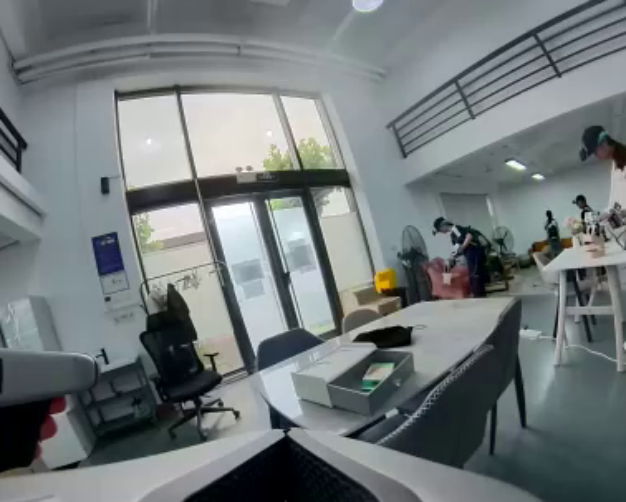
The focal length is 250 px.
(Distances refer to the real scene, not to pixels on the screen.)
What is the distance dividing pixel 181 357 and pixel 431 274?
11.679ft

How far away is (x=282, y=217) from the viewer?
374.2 centimetres

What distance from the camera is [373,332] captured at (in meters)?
1.00

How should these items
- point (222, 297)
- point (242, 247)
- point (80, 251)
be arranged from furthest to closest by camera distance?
1. point (242, 247)
2. point (222, 297)
3. point (80, 251)

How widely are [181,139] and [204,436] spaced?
3.65 meters

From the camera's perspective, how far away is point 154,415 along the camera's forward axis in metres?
1.82

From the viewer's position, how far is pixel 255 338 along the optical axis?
3086mm

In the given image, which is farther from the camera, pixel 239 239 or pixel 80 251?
pixel 239 239

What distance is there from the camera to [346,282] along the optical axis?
13.148 feet

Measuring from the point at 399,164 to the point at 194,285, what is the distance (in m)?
4.17

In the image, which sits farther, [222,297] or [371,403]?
[222,297]

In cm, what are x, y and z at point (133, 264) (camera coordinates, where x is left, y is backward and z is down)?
(195.8, -238.0, 6.4)

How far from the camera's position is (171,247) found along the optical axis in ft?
9.47

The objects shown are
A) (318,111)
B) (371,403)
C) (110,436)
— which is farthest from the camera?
(318,111)

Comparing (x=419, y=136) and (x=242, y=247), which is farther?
(x=419, y=136)

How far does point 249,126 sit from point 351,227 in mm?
2299

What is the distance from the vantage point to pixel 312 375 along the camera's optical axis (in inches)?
23.40

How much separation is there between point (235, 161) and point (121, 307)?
2.46m

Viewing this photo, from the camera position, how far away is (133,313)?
7.334 feet

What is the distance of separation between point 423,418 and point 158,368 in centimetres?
239.4

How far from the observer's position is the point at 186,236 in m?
3.01

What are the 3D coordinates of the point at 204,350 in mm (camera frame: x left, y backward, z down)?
(1324, -2698, 1172)

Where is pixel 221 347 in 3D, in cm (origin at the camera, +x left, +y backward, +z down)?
(114.7, -281.8, 116.7)
